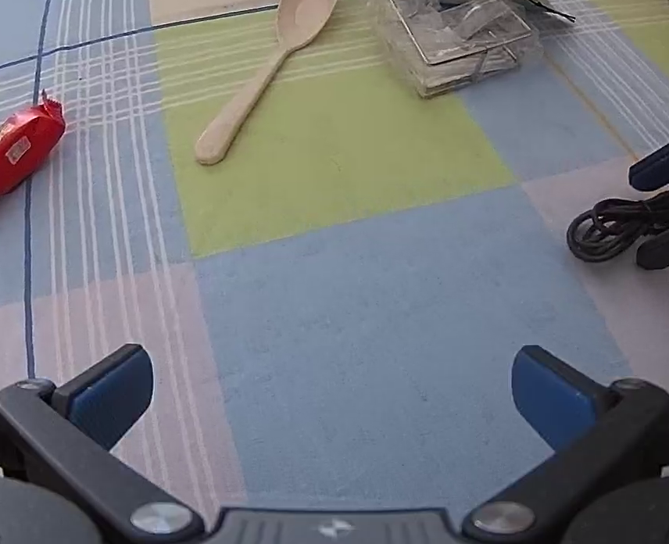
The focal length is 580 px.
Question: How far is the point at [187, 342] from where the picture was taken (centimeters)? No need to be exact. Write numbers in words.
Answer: Twenty-one centimetres

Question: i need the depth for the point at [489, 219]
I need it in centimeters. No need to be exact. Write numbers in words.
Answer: Twenty-four centimetres

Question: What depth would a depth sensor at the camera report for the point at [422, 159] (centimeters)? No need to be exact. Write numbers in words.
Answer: Twenty-six centimetres

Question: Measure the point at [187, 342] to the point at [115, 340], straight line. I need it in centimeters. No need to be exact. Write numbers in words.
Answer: Three centimetres

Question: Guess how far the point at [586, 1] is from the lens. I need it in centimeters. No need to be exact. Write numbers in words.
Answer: Thirty-four centimetres

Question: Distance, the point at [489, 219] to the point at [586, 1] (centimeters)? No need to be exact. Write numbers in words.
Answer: Twenty-one centimetres

